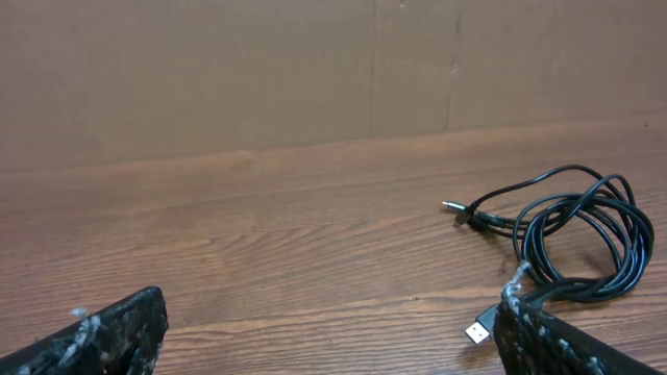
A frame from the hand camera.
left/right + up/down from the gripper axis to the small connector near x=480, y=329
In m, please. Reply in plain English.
To center the small connector near x=480, y=329 on the tool axis, the gripper moves 0.106 meters right and 0.126 meters down.
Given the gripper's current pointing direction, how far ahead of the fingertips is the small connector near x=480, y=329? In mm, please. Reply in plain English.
The along-axis distance from the fingertips to the small connector near x=480, y=329 works out to 102 millimeters.
